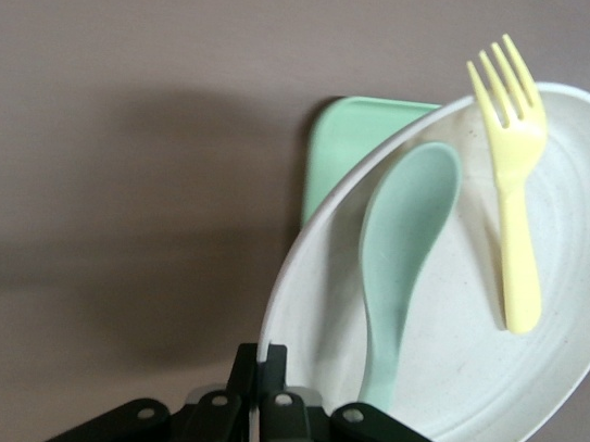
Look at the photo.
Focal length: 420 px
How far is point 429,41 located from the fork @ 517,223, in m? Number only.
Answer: 0.224
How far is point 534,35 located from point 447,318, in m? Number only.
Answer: 0.321
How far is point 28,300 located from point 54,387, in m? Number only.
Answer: 0.068
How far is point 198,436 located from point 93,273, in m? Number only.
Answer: 0.207
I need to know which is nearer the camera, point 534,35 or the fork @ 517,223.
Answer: fork @ 517,223
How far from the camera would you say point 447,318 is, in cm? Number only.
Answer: 18.7
